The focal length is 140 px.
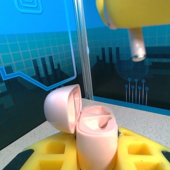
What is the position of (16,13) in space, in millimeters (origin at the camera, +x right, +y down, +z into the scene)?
(-255, -269, 532)

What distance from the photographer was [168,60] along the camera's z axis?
22.53 inches

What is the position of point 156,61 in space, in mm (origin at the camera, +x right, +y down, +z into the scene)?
(329, -106, 603)

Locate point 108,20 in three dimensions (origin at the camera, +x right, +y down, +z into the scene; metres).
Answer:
(0.010, -0.028, 0.058)

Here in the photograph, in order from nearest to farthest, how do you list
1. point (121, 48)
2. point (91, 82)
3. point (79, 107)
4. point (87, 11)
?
point (79, 107) < point (121, 48) < point (87, 11) < point (91, 82)

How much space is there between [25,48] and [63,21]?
25.6 cm

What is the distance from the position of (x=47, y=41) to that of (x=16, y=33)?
0.136 meters

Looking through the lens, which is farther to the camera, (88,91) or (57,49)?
(88,91)

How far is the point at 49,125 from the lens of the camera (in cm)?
64.5

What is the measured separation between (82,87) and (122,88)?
10.15 inches

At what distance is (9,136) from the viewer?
1.829ft

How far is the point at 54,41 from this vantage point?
67.9 cm

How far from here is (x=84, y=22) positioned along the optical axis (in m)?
0.766

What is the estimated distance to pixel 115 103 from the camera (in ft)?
2.565

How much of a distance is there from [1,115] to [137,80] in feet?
2.015

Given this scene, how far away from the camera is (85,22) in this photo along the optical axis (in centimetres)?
76.5

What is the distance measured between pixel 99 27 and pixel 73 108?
0.732 metres

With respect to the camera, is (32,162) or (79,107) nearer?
(32,162)

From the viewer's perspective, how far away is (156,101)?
66.1cm

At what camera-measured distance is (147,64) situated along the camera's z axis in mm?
633

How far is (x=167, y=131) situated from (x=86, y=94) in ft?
1.695

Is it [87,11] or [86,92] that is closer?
[87,11]

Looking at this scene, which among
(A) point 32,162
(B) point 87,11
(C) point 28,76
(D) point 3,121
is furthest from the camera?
(B) point 87,11
